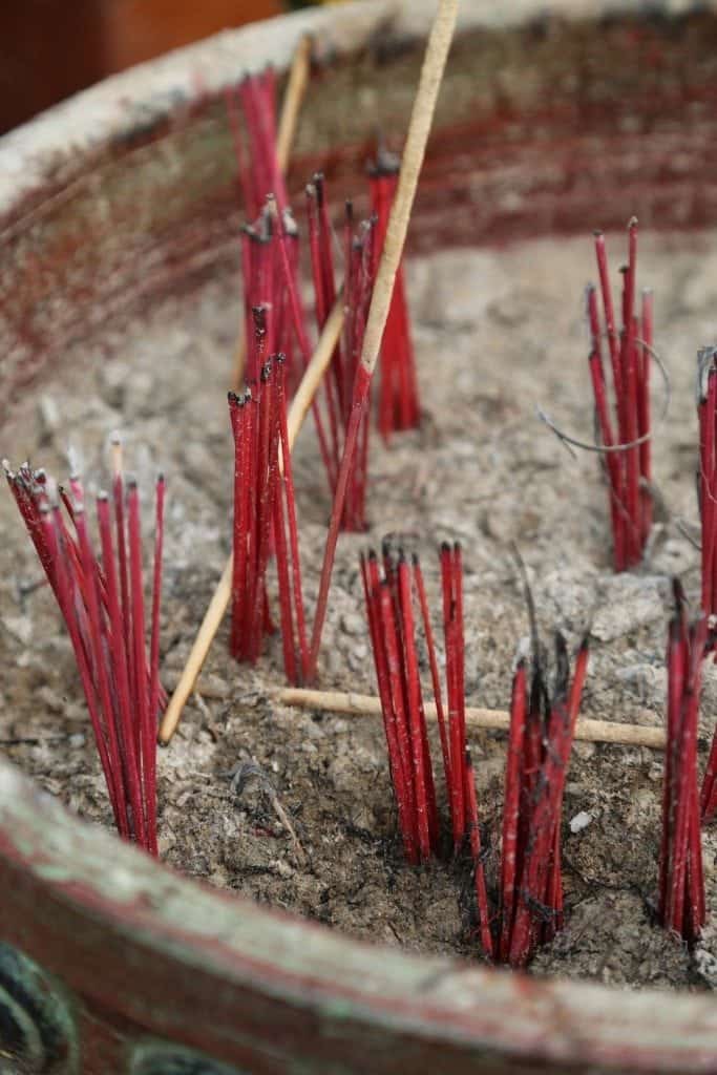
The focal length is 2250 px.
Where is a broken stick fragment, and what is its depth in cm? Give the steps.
Position in the image: (472, 716)
Endpoints: (275, 697), (662, 739)
Size in the image = sqrt((662 - 275)^2 + (739 - 697)^2) = 389 px
Physical size: about 10.0 cm
Distance = focal length * physical size / size in the image = 2250 * 10.0 / 389 = 57.8 cm
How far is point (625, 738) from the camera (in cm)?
57.6
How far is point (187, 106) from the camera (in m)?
0.714
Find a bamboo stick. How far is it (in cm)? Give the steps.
Position in the image: (227, 574)
Endpoints: (163, 745), (340, 294)
Size in the image = sqrt((340 - 163)^2 + (745 - 294)^2) = 484 px
Physical size: about 13.2 cm
Distance = focal length * physical size / size in the image = 2250 * 13.2 / 484 = 61.4 cm
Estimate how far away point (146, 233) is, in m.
0.728
